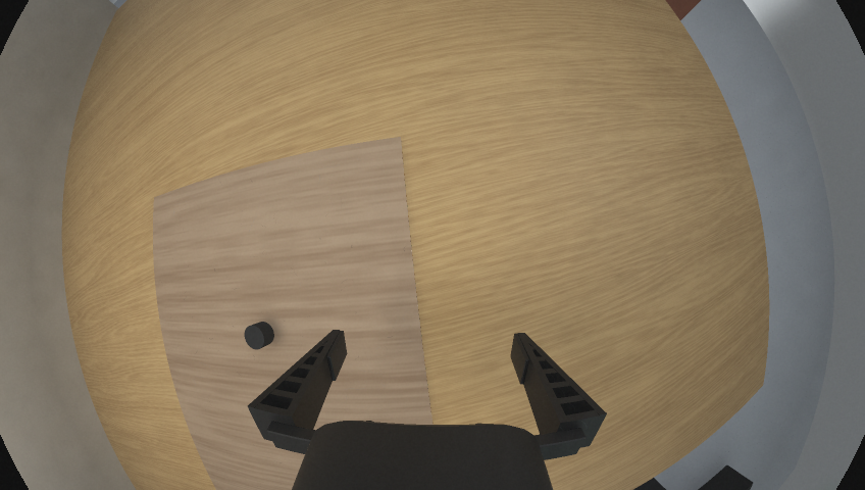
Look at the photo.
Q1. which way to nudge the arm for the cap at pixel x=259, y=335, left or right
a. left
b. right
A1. a

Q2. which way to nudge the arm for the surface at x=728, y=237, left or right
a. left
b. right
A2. b

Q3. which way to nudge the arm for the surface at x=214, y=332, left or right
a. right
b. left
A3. b

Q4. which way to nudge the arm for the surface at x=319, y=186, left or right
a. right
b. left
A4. b

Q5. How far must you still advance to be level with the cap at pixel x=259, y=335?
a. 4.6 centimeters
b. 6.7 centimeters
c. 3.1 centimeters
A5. c

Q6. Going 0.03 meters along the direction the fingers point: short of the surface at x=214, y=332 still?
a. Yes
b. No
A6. a

